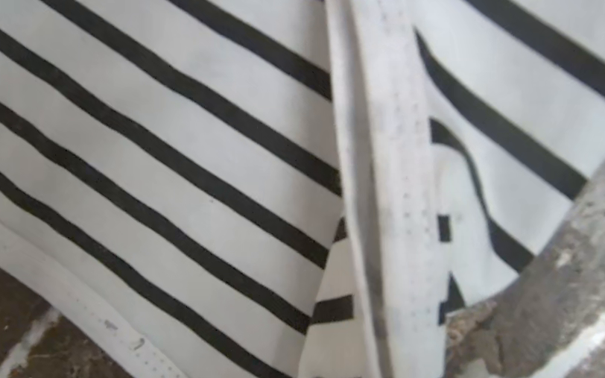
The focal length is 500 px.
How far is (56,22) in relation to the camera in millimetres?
139

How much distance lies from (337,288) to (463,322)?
3.3 cm

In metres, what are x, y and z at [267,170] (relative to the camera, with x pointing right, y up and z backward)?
(-0.009, 0.004, -0.132)

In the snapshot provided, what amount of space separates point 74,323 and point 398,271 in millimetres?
104

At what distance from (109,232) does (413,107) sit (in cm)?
9.2

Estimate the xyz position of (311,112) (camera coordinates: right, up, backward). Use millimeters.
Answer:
(2, 17, -128)

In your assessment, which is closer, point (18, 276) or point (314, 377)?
point (314, 377)

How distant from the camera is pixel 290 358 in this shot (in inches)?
5.38

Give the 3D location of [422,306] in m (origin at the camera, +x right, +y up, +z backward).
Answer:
(0.025, -0.024, -0.106)

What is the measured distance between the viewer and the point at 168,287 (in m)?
0.142

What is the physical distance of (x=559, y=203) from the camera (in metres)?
0.118

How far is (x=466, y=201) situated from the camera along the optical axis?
11.9 cm

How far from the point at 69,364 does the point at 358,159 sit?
4.38 inches

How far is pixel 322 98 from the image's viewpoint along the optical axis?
0.126 meters

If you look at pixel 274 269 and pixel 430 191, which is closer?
pixel 430 191

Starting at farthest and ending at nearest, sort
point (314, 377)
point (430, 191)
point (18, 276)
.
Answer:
1. point (18, 276)
2. point (314, 377)
3. point (430, 191)

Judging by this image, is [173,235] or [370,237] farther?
[173,235]

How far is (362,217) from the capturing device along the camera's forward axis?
0.375 feet

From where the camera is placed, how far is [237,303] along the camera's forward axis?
0.138 metres

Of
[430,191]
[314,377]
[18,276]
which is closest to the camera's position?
[430,191]

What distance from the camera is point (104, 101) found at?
0.139 metres

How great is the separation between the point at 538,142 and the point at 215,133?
78 millimetres

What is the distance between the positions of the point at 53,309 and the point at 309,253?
85mm
